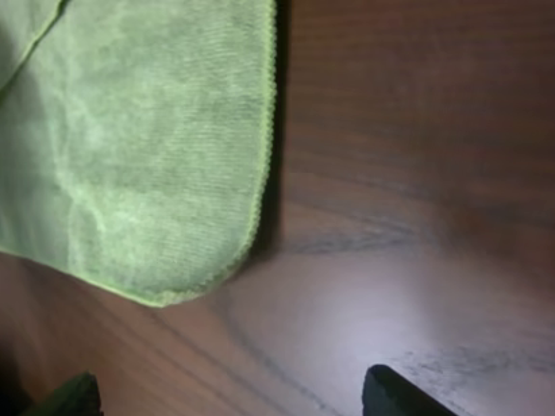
Left/right offset of the cloth @ x=120, y=95 with respect to the end effector? No need to be exact. 5 centimeters to the left
How far must the jaws travel forward to reach the level of the cloth @ x=120, y=95? No need to be exact. About 17 centimeters
vertical distance from gripper axis to the cloth @ x=120, y=95 (tool frame)? No need to be exact. 5 centimeters up
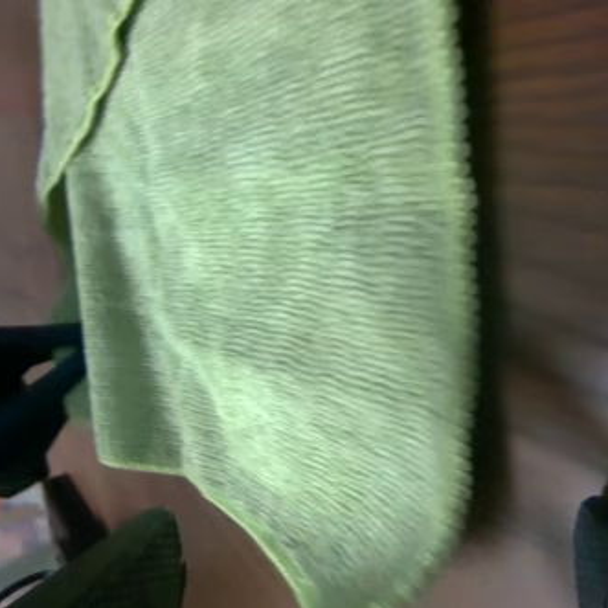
Left/right offset of the cloth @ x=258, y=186 with respect to the end effector? No need to be exact. 3 centimeters to the left
How far must the jaws travel forward to reach the level of the cloth? No need to be exact. About 8 centimeters
vertical distance from gripper axis to the cloth (tool frame)? No need to be exact. 4 centimeters up
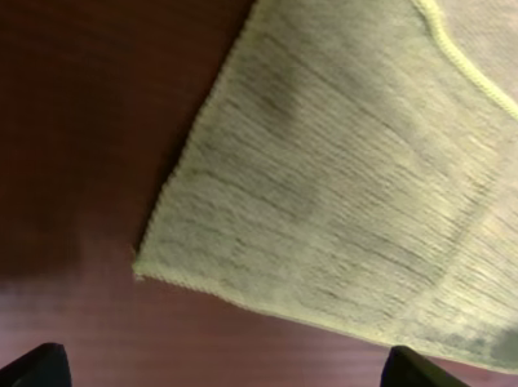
Left/right offset of the cloth @ x=371, y=209 with respect to the end effector? No need to be exact. 6 centimeters to the right
How far must the jaws travel forward to reach the level of the cloth @ x=371, y=209? No need to be exact. About 9 centimeters
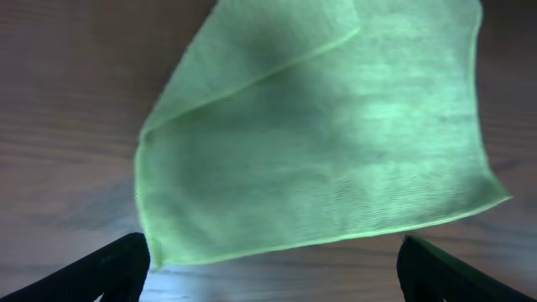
Left/right offset of the cloth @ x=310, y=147 with respect to the end effector? No need to be exact. 3 centimeters to the right
How far must the jaws travel forward to reach the level of the cloth? No need to be exact. About 14 centimeters
